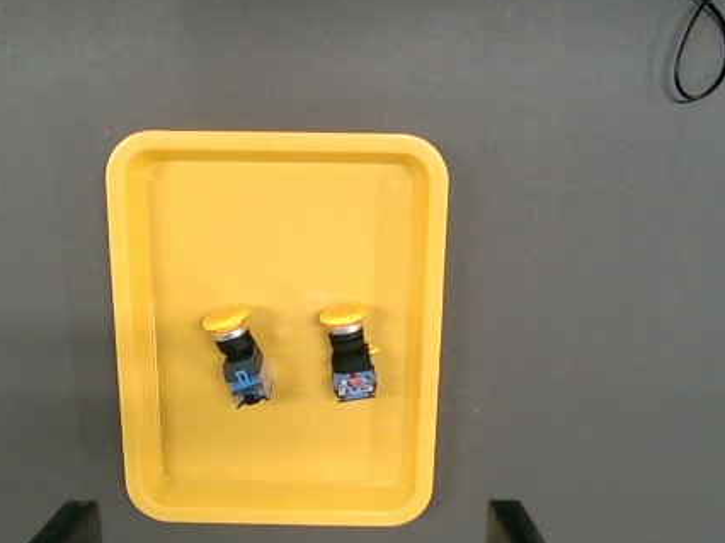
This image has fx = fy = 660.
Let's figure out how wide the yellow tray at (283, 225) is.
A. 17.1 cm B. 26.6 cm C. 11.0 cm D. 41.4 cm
B
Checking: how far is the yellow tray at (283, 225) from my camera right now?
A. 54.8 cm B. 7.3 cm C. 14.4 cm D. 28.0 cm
A
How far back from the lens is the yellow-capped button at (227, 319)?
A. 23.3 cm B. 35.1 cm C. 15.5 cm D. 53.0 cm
D
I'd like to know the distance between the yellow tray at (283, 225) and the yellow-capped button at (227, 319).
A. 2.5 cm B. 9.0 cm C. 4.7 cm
B
